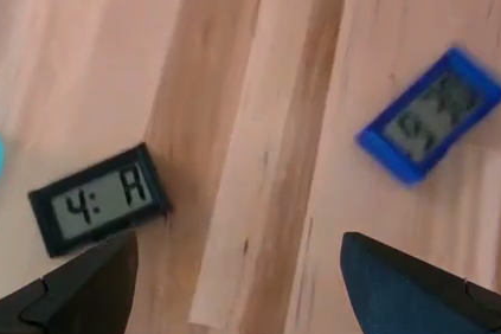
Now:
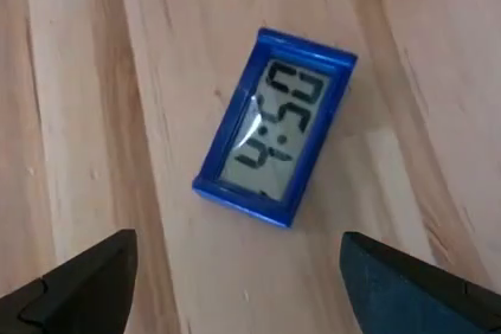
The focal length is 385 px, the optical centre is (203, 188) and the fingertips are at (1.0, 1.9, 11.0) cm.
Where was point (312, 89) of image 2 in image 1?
[466, 103]
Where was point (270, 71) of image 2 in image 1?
[444, 79]
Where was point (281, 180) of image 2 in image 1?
[424, 151]
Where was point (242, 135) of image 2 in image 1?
[408, 112]
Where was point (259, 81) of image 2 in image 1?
[434, 82]
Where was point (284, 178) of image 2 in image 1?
[426, 151]
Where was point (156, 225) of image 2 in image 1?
[314, 144]
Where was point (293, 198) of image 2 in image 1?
[426, 166]
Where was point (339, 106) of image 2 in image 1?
[478, 121]
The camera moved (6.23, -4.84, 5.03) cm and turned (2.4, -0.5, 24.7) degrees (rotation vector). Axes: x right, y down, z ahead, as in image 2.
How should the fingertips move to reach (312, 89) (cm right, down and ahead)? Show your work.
Match in image 1: (466, 103)
Lens distortion: small
With the camera's turn undone = (466, 103) rotated by (-2.4, 0.5, -24.7) degrees = (411, 17)
Parallax in x = 411 − 312 = 99 px
Pixels from centre = 411 − 203 = 208 px
Depth = (focal length × move right − pixels from centre × move ahead) ÷ parallax = (385 × 6.23 − 208 × 5.03) ÷ 99 = (2398.55 − 1046.24) ÷ 99 = 1352.31 ÷ 99 = 13.7 cm
Right of the camera = (x − centre x) × depth ÷ focal length = (312 − 203) × 13.7 ÷ 385 = 3.9 cm
Down from the camera = (y − centre y) × depth ÷ focal length = (89 − 188) × 13.7 ÷ 385 = -3.5 cm
From the fingertips = (right, down, depth) − fingertips = (3.9, -3.5, 13.7) − (1.0, 1.9, 11.0) = (2.9, -5.4, 2.7) cm
If I closed now, would that point be between the fingertips? no
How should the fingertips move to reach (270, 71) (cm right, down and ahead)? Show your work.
Match in image 1: (444, 79)
Lens distortion: small
With the camera's turn undone = (444, 79) rotated by (-2.4, 0.5, -24.7) degrees = (381, 5)
Parallax in x = 381 − 270 = 111 px
Pixels from centre = 381 − 203 = 178 px
Depth = (focal length × move right − pixels from centre × move ahead) ÷ parallax = (385 × 6.23 − 178 × 5.03) ÷ 111 = (2398.55 − 895.34) ÷ 111 = 1503.21 ÷ 111 = 13.5 cm
Right of the camera = (x − centre x) × depth ÷ focal length = (270 − 203) × 13.5 ÷ 385 = 2.3 cm
Down from the camera = (y − centre y) × depth ÷ focal length = (71 − 188) × 13.5 ÷ 385 = -4.1 cm
From the fingertips = (right, down, depth) − fingertips = (2.3, -4.1, 13.5) − (1.0, 1.9, 11.0) = (1.3, -6.0, 2.5) cm
If I closed now, would that point be between the fingertips? no
